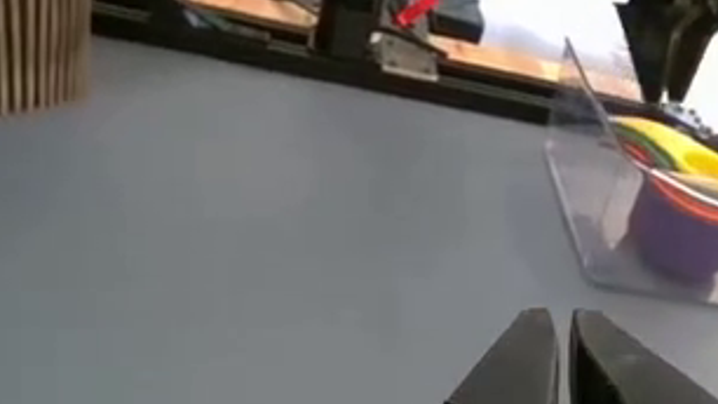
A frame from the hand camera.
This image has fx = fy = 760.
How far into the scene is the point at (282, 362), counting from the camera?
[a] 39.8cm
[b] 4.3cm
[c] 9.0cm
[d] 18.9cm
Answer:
[a] 39.8cm
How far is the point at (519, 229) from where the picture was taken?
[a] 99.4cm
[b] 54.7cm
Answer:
[b] 54.7cm
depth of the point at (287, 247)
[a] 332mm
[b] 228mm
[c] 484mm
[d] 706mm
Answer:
[c] 484mm
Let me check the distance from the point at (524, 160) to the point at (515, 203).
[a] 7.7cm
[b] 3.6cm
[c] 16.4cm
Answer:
[a] 7.7cm
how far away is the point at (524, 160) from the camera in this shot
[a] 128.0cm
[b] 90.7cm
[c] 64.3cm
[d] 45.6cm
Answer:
[c] 64.3cm
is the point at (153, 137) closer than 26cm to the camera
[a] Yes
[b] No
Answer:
[b] No
